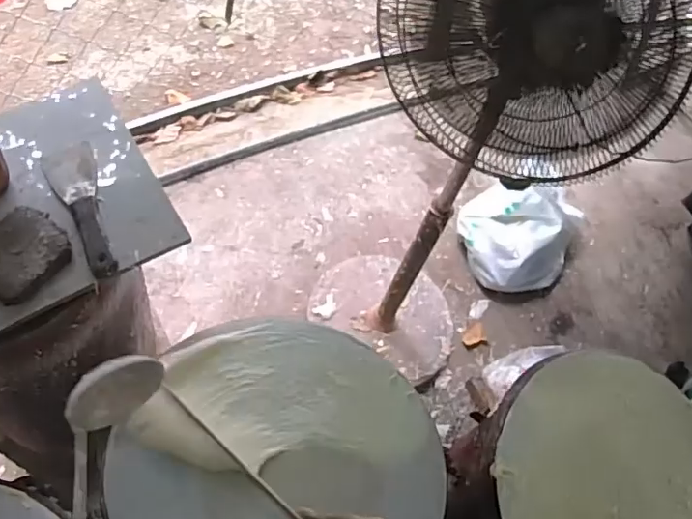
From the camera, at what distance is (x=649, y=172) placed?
8.178ft

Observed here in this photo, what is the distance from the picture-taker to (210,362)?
0.693 m

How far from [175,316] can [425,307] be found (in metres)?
0.713

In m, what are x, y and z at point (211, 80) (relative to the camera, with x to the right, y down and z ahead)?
(-0.527, -0.724, 2.262)

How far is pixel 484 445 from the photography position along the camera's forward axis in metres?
0.735

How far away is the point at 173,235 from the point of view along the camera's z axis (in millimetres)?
674

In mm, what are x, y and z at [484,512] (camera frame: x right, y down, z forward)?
(176, 311, 679)

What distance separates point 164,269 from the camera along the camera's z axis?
5.486ft

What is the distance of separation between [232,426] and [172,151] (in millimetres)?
1448

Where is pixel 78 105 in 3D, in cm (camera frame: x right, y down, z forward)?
(-37.4, -22.6, 76.3)

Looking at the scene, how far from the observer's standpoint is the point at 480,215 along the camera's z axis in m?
1.901

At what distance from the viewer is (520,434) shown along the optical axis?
0.714 m

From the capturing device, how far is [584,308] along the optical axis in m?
1.936

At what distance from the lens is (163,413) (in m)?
0.601
